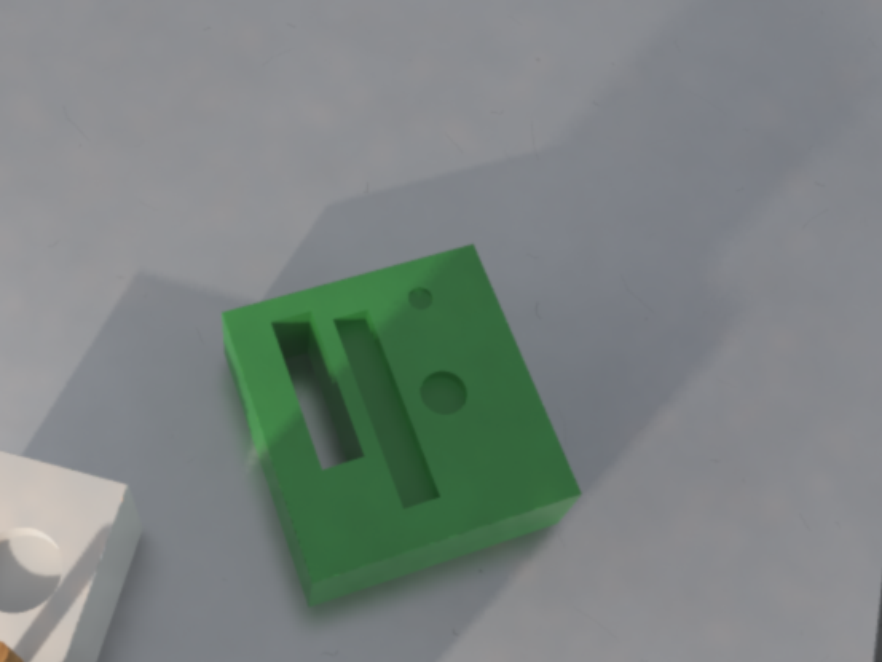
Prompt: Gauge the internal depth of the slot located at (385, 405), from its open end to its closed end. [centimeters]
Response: 1 cm

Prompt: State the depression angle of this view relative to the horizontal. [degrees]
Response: 63°

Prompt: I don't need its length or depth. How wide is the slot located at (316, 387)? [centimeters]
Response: 2 cm

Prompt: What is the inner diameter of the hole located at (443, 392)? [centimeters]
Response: 2 cm

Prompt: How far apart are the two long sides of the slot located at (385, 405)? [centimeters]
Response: 2 cm

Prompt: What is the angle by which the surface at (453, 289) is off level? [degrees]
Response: 0°

